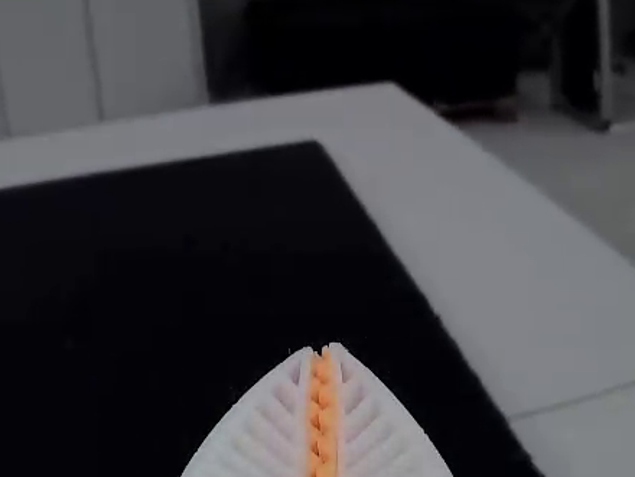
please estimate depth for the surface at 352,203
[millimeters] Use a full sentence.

In this image, the depth of the surface at 352,203 is roughly 737 mm.

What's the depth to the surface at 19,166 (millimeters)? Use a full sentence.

The distance between the lens and the surface at 19,166 is 960 mm.

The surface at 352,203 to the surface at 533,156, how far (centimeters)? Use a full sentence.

The surface at 533,156 lies at a distance from the surface at 352,203 of about 245.1 cm.

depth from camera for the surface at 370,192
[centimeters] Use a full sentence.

The surface at 370,192 sits 80.3 cm from the camera.

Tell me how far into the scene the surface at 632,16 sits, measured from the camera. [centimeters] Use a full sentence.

The distance from the camera to the surface at 632,16 is 333.6 cm.

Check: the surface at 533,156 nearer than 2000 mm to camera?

No

